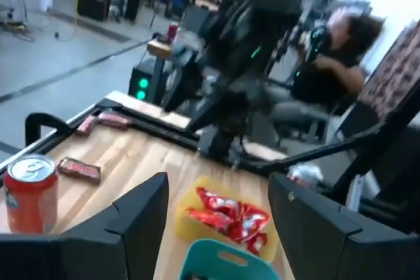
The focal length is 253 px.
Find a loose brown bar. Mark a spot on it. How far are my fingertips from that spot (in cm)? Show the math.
Where the fingertips would meet: pixel (221, 186), depth ≈ 11.0 cm
Loose brown bar: pixel (78, 167), depth ≈ 51.2 cm
Forward = object depth - fingertip depth = 51.2 - 11.0 = 40.2 cm
Right of the fingertips ≈ -25.5 cm
Down from the fingertips ≈ 3.3 cm
Total distance = √(forward² + right² + down²) = √(40.2² + (-25.5)² + 3.3²) = 47.7 cm
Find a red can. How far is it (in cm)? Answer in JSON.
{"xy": [30, 194], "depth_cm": 33.2}
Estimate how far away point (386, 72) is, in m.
3.262
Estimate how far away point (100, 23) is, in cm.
510.7
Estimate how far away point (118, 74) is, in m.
3.330
